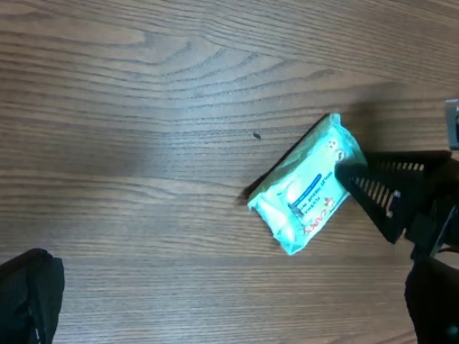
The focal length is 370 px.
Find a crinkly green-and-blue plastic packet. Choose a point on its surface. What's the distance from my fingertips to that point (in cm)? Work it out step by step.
Where the fingertips would meet: at (227, 271), depth: about 9.5 cm
Crinkly green-and-blue plastic packet: at (298, 197), depth: about 33.5 cm
Ahead = object depth - fingertip depth = 33.5 - 9.5 = 24.0 cm
Right of the fingertips: about 6.3 cm
Down from the fingertips: about 1.7 cm
Straight-line distance = sqrt(ahead^2 + right^2 + down^2) = sqrt(24.0^2 + 6.3^2 + 1.7^2) = 24.9 cm
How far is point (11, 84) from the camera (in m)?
0.276
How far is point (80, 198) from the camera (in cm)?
30.0
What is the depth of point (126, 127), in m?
0.307
